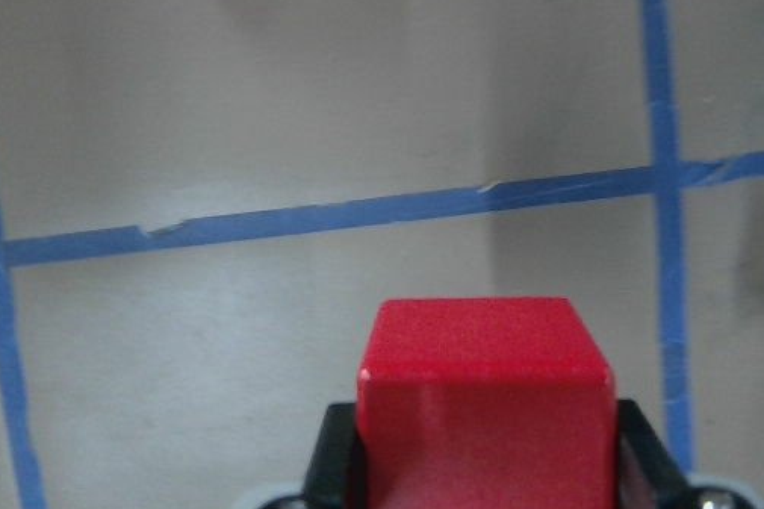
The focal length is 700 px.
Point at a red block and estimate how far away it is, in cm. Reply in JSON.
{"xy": [487, 403], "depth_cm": 13.6}
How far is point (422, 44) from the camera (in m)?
0.247
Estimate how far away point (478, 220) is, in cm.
25.5
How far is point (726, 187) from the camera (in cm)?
25.3
